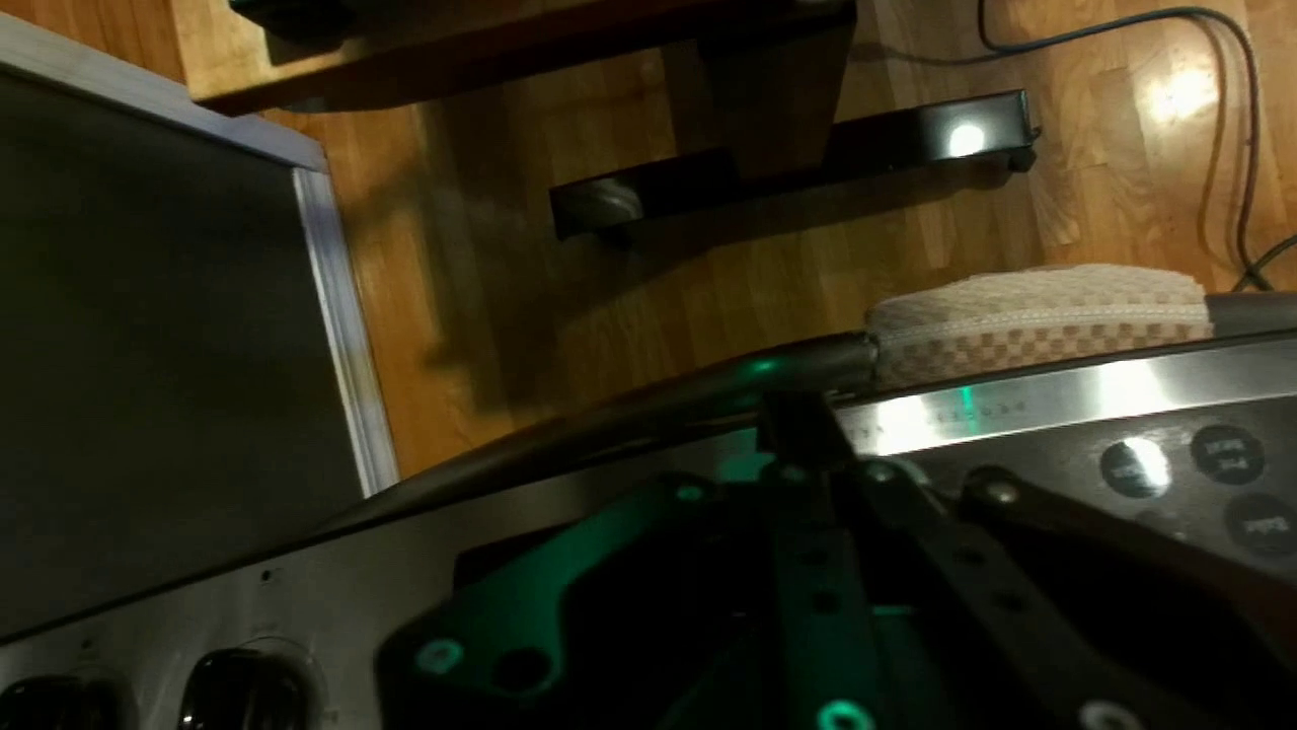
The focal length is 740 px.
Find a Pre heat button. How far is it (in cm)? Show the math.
Pixel: (1227, 449)
Opposite edges: (1227, 426), (1227, 483)
Size in pixels = 483 - 426 = 57 px
Physical size ≈ 1.7 cm
Distance = focal length × physical size / size in pixels = 740 × 1.7 / 57 = 22.1 cm
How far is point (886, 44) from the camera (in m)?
1.033
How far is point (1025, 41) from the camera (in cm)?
100.4
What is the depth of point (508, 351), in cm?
115.4
